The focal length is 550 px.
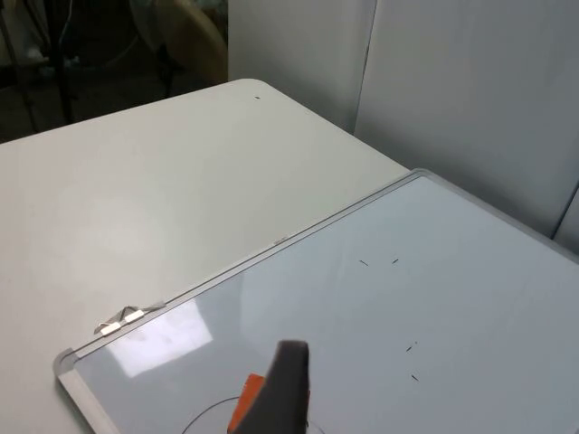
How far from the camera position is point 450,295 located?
2.137ft

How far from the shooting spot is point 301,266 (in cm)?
66.9

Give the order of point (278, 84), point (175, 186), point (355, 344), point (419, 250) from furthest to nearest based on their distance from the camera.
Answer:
point (278, 84) > point (175, 186) > point (419, 250) > point (355, 344)

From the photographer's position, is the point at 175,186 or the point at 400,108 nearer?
the point at 175,186

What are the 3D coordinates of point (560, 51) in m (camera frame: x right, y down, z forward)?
(0.331, -0.221, 0.677)

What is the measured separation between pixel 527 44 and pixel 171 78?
1.90m

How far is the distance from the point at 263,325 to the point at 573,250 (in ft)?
1.50

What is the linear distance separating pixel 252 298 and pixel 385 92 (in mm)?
481

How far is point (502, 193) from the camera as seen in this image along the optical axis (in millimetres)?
820

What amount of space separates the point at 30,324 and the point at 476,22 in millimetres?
665

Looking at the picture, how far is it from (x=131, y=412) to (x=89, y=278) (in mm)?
191

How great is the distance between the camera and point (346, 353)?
0.57m

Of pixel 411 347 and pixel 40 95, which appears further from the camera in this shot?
pixel 40 95

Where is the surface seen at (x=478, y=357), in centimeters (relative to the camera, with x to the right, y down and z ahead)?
(19.9, 13.1, 58.3)

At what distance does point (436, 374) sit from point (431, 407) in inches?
1.59

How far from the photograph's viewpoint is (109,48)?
2.83 meters

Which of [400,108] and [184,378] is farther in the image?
[400,108]

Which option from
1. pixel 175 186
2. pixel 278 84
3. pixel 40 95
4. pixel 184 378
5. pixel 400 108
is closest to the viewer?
pixel 184 378

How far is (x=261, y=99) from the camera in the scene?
3.350 feet

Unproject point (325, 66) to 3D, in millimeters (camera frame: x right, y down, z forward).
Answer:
(67, -306, 1015)

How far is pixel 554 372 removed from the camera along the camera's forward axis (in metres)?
0.58

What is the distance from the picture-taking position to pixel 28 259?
646 millimetres

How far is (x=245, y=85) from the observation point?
1.06m
